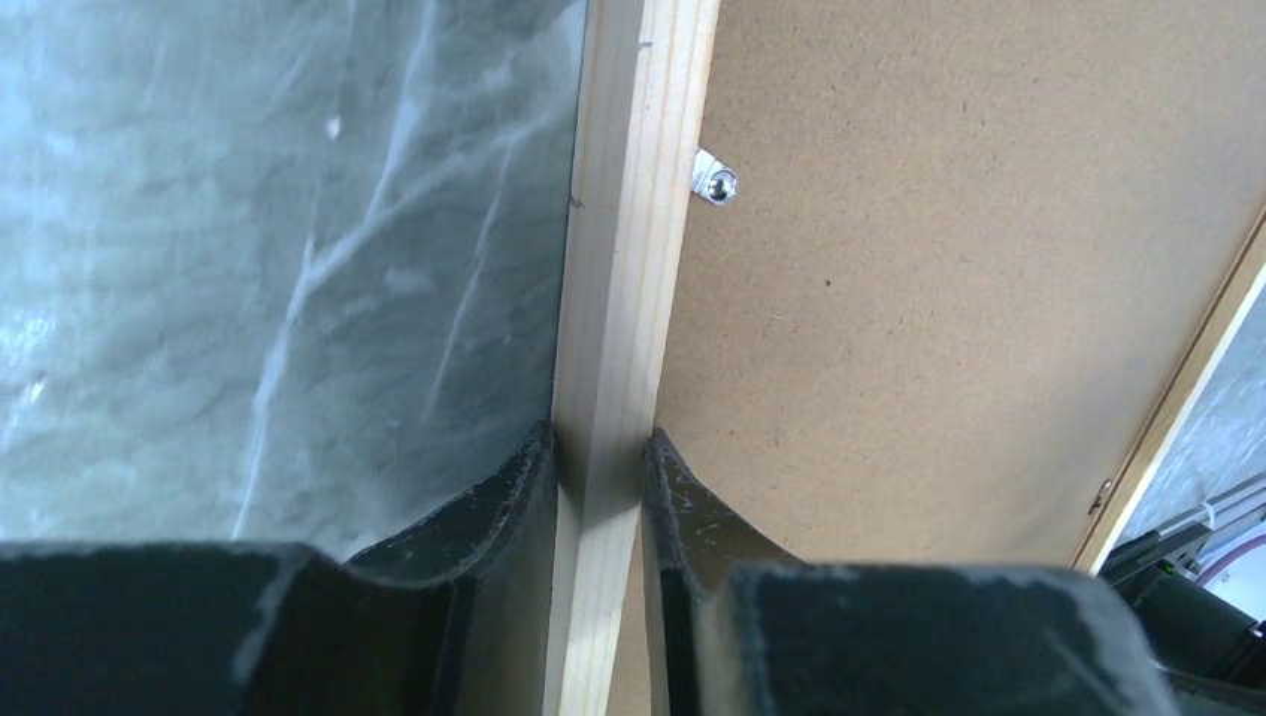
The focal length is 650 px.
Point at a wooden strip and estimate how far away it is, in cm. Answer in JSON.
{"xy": [648, 38], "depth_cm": 10.7}
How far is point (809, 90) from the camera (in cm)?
14.2
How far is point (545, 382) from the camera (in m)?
0.15
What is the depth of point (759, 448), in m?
0.19
